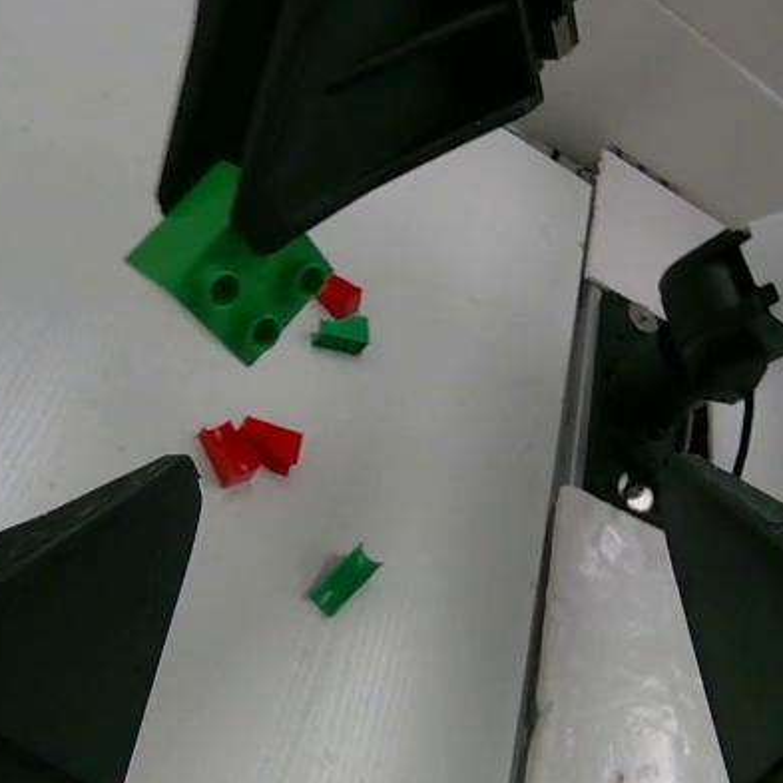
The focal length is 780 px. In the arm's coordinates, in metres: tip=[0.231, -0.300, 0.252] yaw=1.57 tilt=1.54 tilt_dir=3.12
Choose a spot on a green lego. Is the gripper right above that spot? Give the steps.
Green lego: pixel (242, 293)
Spot straight below the gripper: (162, 735)
Error right in the picture ≈ -0.038 m (as if seen from straight overhead; perspective puts the point's pixel right of the landing spot)
Error up in the picture ≈ 0.038 m
Picture right, in the arm's axes = (cos(yaw), sin(yaw)) = (cos(1.57), sin(1.57)) = (0.001, 1.000)
Picture up, in the arm's axes = (-sin(yaw), cos(yaw)) = (-1.000, 0.001)
Move = error right · picture right + error up · picture up = -0.038 · (0.001, 1.000) + 0.038 · (-1.000, 0.001) = (-0.038, -0.038) m
Goal = tip + move = (0.231, -0.300) + (-0.038, -0.038) = (0.193, -0.338) m
Distance to move = √((-0.038)² + (-0.038)²) = 0.054 m
Lined up (within 0.02 m)? 0.054 ≥ 0.02, so no
